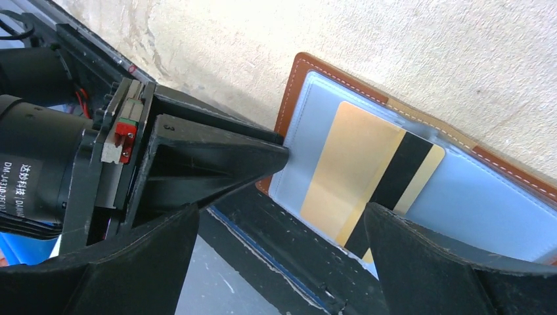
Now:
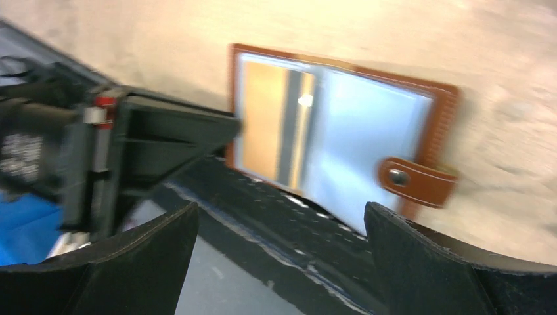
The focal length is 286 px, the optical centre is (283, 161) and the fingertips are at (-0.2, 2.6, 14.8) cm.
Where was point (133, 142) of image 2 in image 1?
[157, 180]
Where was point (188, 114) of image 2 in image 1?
[230, 146]
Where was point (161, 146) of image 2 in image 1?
[190, 179]
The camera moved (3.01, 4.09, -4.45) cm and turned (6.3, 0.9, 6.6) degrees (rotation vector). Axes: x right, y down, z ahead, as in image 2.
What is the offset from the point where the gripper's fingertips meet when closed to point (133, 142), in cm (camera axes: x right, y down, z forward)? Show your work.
Same point in image 1: (157, 180)
Lens distortion: small
Without the rotation = (157, 180) rotated by (-6.3, -0.9, -6.6) degrees = (154, 227)
Shift in y = 227 − 142 = 85 px
Pixels from centre = 227 − 161 = 66 px
Depth = (focal length × move down − pixels from centre × move ahead) / shift = (286 × 4.09 − 66 × (-4.45)) / 85 = (1169.74 − (-293.7)) / 85 = 1463.44 / 85 = 17.2 cm
Right of the camera = (x − centre x) × depth / focal length = (133 − 283) × 17.2 / 286 = -9.0 cm
Down from the camera = (y − centre y) × depth / focal length = (142 − 161) × 17.2 / 286 = -1.1 cm
From the fingertips = (right, down, depth) − fingertips = (-9.0, -1.1, 17.2) − (-0.2, 2.6, 14.8) = (-8.8, -3.7, 2.4) cm
Would the fingertips close on that exact spot? no
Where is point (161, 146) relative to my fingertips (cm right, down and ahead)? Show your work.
Same point in image 1: (190, 179)
Lens distortion: small
Without the rotation = (190, 179) rotated by (-6.3, -0.9, -6.6) degrees = (188, 222)
Shift in y = 222 − 146 = 76 px
Pixels from centre = 222 − 161 = 61 px
Depth = (focal length × move down − pixels from centre × move ahead) / shift = (286 × 4.09 − 61 × (-4.45)) / 76 = (1169.74 − (-271.45)) / 76 = 1441.19 / 76 = 19.0 cm
Right of the camera = (x − centre x) × depth / focal length = (161 − 283) × 19.0 / 286 = -8.1 cm
Down from the camera = (y − centre y) × depth / focal length = (146 − 161) × 19.0 / 286 = -1.0 cm
From the fingertips = (right, down, depth) − fingertips = (-8.1, -1.0, 19.0) − (-0.2, 2.6, 14.8) = (-7.9, -3.6, 4.2) cm
Would the fingertips close on that exact spot? no
